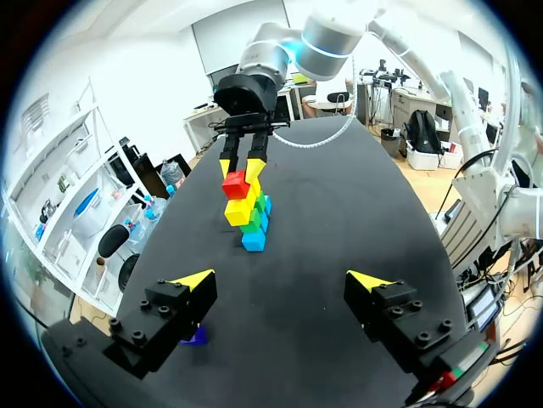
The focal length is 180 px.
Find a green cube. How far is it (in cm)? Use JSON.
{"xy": [253, 227], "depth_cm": 29.2}
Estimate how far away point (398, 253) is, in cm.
24.2
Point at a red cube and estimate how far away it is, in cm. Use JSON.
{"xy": [234, 186], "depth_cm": 25.3}
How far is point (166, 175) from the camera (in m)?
1.80
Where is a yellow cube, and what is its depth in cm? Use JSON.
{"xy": [238, 210], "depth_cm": 26.3}
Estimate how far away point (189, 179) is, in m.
0.58
